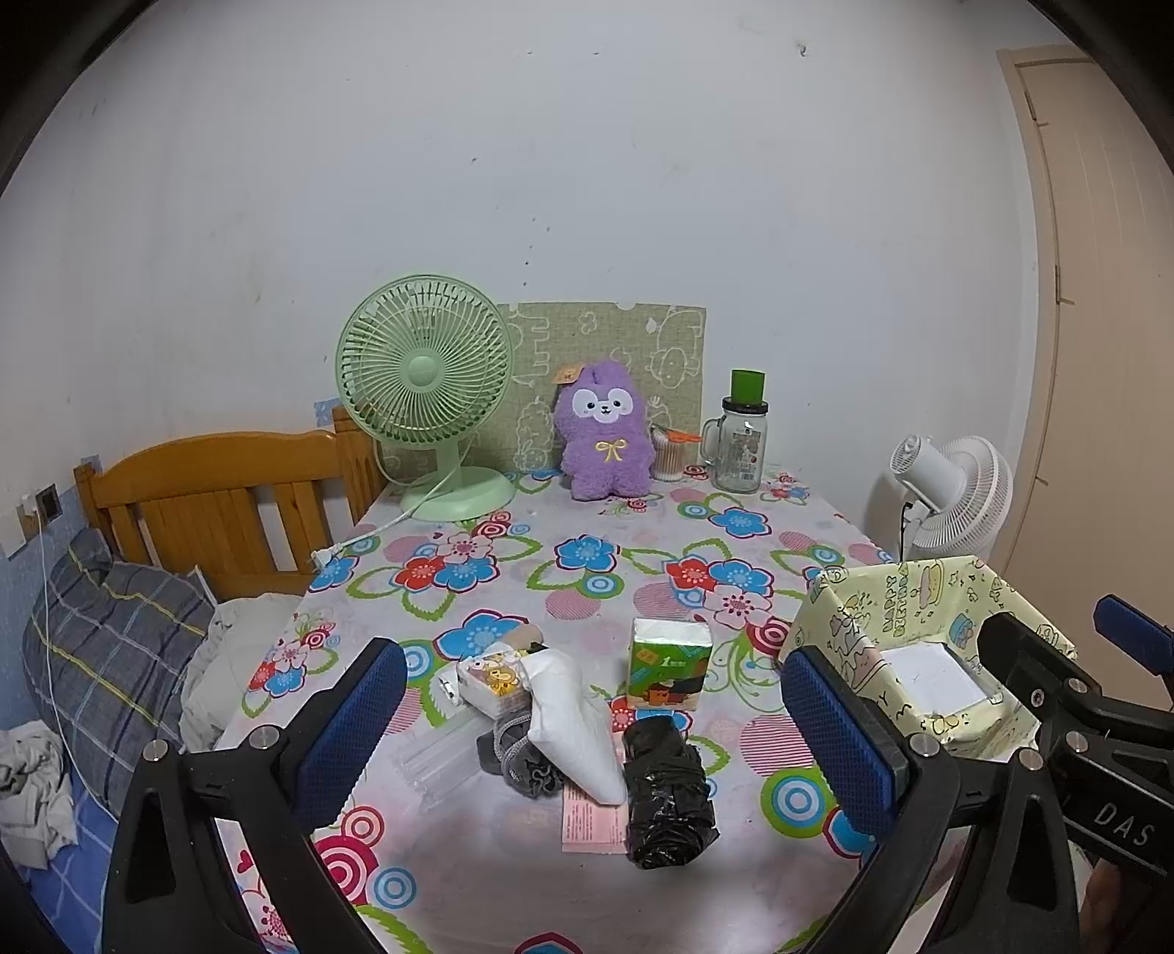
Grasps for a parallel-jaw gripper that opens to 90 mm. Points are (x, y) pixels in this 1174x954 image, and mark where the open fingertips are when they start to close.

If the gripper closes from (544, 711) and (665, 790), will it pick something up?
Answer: No

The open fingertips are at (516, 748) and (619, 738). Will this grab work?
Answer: Yes

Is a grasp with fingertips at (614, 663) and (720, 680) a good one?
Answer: Yes

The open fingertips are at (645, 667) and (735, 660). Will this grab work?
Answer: No

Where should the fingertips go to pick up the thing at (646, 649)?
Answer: [[617, 657], [718, 658]]

